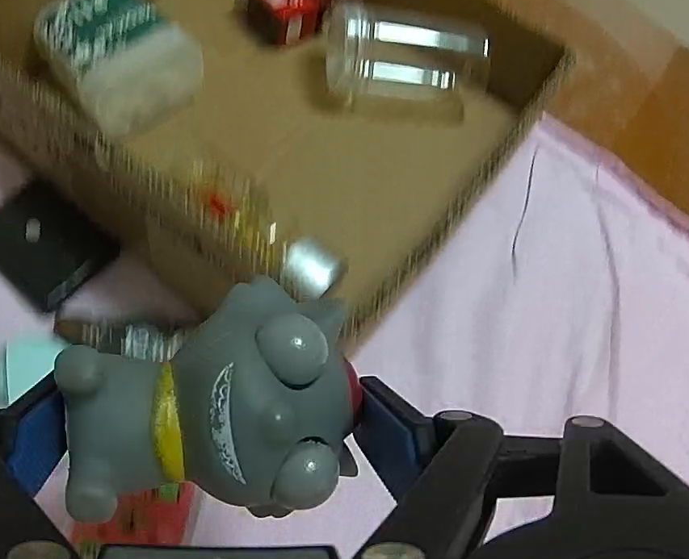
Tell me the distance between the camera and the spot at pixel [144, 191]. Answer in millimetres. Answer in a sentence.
The spot at pixel [144, 191] lies at roughly 218 mm from the camera.
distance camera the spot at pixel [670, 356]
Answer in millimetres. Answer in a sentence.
The distance from the camera to the spot at pixel [670, 356] is 322 mm.
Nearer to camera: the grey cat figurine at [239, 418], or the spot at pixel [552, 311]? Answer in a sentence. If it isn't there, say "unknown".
In the comparison between the grey cat figurine at [239, 418] and the spot at pixel [552, 311], the closer to the camera is the grey cat figurine at [239, 418].
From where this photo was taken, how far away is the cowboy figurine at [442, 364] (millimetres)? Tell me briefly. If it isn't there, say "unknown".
unknown
